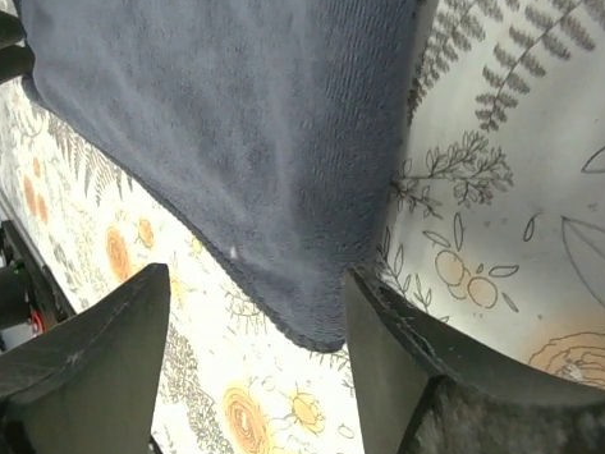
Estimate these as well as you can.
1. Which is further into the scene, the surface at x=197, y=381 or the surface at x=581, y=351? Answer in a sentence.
From the camera's viewpoint, the farther of the surface at x=197, y=381 and the surface at x=581, y=351 is the surface at x=197, y=381.
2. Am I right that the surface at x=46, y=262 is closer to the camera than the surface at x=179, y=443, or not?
no
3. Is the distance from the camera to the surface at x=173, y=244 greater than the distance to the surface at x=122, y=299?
yes
